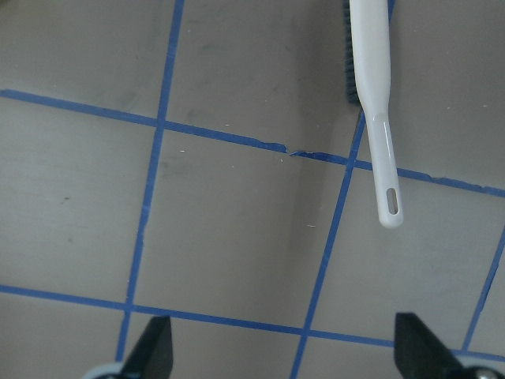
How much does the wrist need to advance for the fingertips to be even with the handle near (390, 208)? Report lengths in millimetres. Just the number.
245

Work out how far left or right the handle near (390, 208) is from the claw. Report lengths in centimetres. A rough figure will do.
14 to the right

